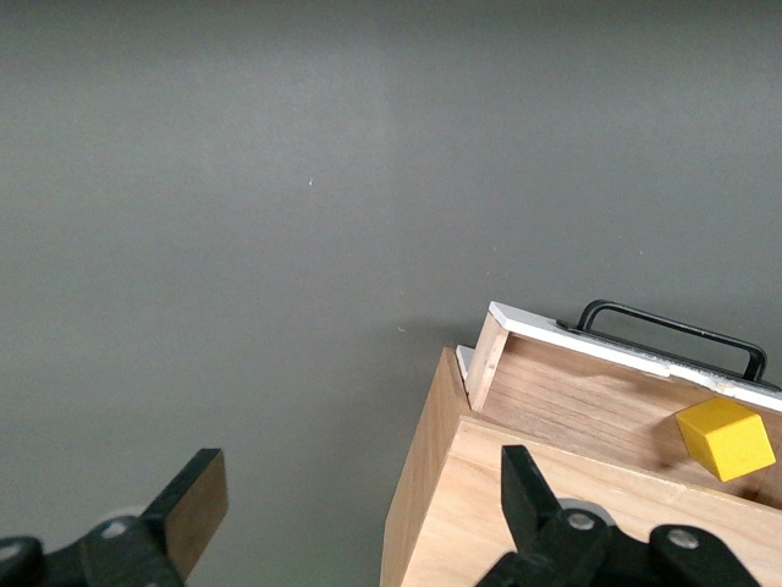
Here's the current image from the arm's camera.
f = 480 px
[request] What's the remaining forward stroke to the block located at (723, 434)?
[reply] 229 mm
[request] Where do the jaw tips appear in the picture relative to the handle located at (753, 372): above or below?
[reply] Below
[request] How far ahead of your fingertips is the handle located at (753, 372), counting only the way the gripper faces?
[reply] 251 mm
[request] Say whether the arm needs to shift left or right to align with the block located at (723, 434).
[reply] Right
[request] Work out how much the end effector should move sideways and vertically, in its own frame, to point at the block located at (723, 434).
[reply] 289 mm to the right, then 73 mm down
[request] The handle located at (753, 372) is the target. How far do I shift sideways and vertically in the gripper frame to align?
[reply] 328 mm to the right, then 25 mm down
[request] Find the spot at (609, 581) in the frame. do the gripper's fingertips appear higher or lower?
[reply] Higher
